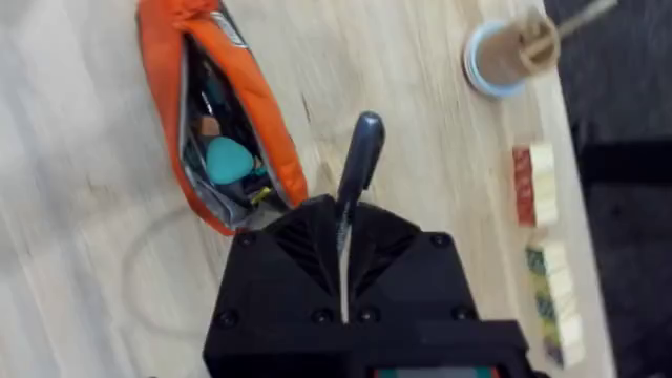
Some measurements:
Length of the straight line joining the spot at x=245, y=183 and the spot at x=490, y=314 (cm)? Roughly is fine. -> 33 cm
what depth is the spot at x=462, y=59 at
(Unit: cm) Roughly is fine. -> 43 cm
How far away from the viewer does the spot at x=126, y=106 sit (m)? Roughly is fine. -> 0.35 m
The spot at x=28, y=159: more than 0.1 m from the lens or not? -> Yep
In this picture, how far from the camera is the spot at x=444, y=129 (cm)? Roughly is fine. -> 43 cm
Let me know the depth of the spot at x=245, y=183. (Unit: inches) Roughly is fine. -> 14 in
